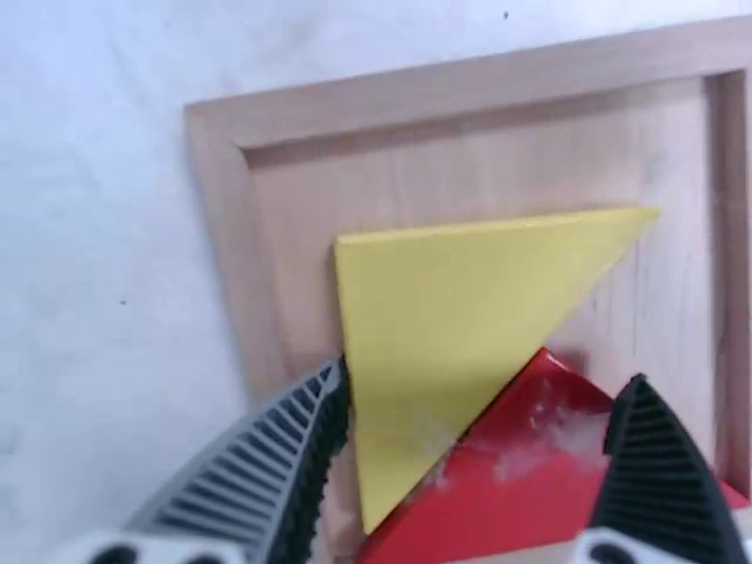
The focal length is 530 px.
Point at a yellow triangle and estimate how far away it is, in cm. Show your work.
Location: (450, 306)
Endpoints: (360, 235), (514, 374)
Apparent span = sqrt((514 - 360)**2 + (374 - 235)**2) = 207 px
Actual span ~ 4.9 cm
Distance = focal length * actual span / apparent span = 530 * 4.9 / 207 = 12.5 cm
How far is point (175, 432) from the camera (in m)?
0.123
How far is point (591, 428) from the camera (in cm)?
12.9
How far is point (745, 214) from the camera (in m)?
0.124
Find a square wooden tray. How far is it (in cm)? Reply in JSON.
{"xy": [632, 118], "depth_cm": 11.7}
